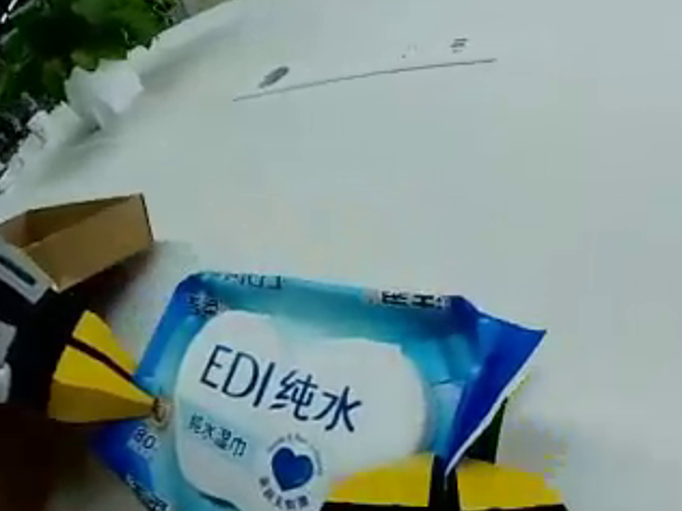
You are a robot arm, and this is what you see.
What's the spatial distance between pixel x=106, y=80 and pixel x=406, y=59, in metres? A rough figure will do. Around 0.61m, point to point.
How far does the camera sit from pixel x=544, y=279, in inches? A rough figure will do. 7in, roughly.
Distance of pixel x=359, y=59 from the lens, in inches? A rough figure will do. It's about 16in away.
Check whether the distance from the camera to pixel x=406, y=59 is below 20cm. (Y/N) N
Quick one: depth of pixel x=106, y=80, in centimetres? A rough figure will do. Roughly 70cm.
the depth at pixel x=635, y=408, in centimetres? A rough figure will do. Looks like 13cm.
